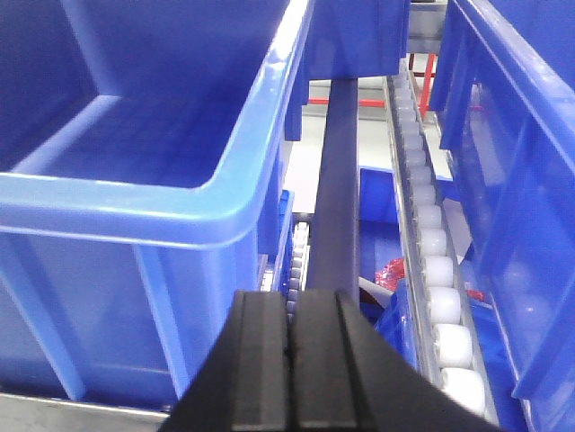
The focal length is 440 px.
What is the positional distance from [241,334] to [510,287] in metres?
0.27

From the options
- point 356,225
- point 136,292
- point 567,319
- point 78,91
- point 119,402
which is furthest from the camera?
point 78,91

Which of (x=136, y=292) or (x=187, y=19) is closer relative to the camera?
(x=136, y=292)

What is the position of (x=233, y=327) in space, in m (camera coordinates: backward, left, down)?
(-0.094, 0.011, 0.027)

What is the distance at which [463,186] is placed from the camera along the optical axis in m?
0.43

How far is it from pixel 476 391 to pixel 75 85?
1.950 ft

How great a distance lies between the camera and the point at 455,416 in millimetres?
65

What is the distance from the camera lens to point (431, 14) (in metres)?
0.97

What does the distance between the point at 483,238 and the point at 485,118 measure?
3.82 inches

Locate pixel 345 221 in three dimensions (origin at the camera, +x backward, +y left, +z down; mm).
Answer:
(-391, -52, 19)

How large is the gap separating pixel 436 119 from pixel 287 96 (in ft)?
1.27

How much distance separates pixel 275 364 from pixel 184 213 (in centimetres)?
8.3

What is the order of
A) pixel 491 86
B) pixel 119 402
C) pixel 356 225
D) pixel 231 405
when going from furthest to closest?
pixel 356 225
pixel 491 86
pixel 119 402
pixel 231 405

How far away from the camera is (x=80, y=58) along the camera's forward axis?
0.62 metres

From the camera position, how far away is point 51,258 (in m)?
0.19

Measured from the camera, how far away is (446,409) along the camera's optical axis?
67mm

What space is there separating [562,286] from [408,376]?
0.20 metres

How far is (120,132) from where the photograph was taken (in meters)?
0.55

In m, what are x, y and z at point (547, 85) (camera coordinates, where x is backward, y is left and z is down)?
(-0.247, -0.144, -0.063)

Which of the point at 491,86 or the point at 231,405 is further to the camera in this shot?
the point at 491,86

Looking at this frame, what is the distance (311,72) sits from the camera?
2.040ft

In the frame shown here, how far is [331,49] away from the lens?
1.971ft
